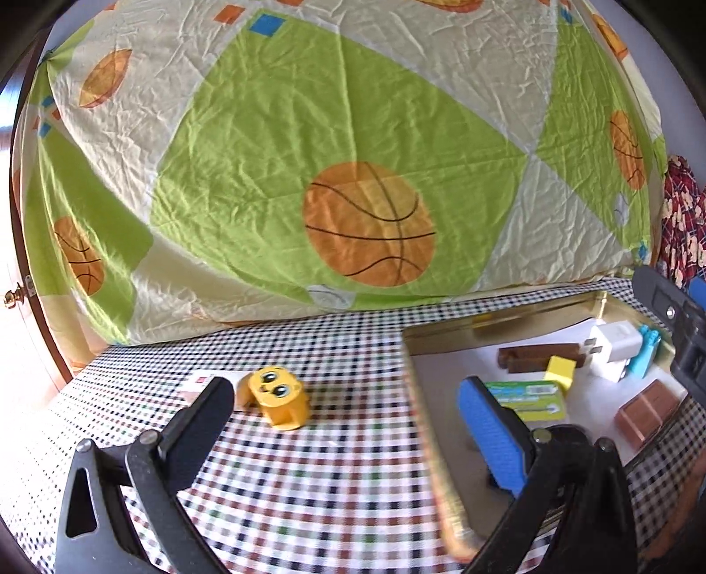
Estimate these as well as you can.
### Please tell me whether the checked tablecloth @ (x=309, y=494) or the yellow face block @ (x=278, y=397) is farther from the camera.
yellow face block

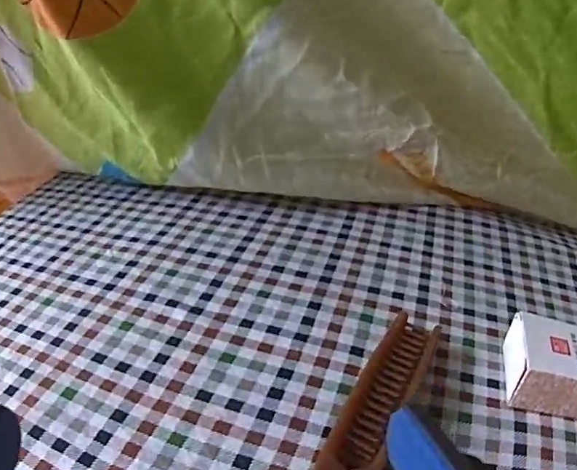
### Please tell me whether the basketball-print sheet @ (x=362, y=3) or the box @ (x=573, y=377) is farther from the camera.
basketball-print sheet

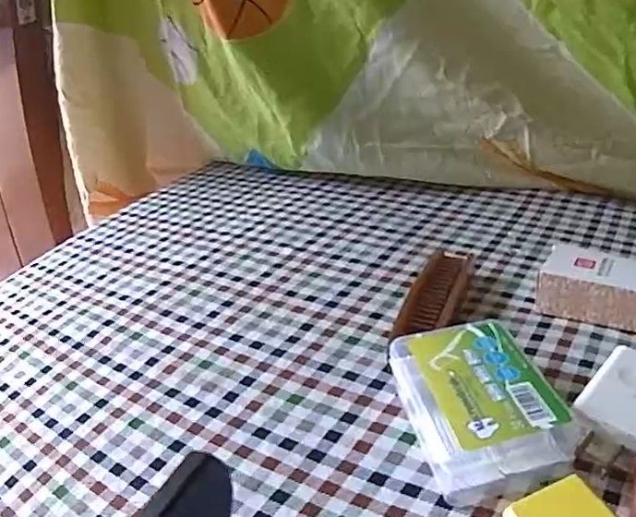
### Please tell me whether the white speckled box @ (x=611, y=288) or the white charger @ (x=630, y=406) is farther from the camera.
white speckled box

